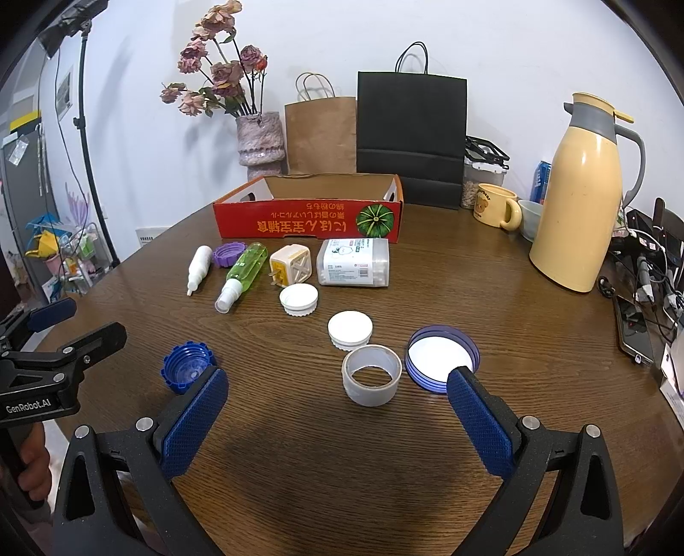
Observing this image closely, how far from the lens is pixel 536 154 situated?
499 mm

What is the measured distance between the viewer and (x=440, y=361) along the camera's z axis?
217mm

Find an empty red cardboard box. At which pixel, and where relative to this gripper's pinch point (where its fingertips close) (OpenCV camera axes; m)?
[308, 223], offset (-0.049, -0.144, 0.280)

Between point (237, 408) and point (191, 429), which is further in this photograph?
point (237, 408)

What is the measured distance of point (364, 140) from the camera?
21.11 inches

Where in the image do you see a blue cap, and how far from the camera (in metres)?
(187,366), 0.211 metres

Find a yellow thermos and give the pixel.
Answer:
(576, 205)

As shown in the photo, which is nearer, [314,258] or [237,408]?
[237,408]

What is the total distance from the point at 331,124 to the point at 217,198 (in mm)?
513

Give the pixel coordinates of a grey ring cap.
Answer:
(372, 375)

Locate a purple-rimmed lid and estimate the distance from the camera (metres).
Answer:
(440, 357), 0.220 metres

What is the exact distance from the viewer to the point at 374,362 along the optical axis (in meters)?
0.215

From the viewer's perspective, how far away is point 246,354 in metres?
0.233

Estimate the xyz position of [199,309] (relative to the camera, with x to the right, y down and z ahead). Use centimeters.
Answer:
(-16.9, 2.4, 28.8)

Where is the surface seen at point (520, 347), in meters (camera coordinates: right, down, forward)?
(0.190, 0.060, 0.221)

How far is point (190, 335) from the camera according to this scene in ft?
0.826

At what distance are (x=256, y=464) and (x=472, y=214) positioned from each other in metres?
0.614

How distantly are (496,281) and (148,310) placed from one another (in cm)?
48.1

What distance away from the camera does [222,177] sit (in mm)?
792

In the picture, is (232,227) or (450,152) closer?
(232,227)

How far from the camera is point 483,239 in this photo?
429 mm
